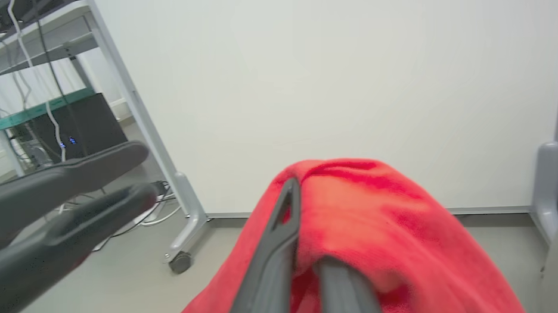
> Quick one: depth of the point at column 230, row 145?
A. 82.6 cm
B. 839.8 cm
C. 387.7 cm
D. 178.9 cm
A.
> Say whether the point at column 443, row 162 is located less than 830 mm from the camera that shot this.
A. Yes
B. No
A.
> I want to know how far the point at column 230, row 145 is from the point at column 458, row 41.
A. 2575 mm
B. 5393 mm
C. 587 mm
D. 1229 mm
C.
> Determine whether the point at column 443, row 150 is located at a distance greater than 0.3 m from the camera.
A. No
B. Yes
B.
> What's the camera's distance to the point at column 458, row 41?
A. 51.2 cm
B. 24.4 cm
A.
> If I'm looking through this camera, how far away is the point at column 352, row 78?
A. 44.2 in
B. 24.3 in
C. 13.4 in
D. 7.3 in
B.
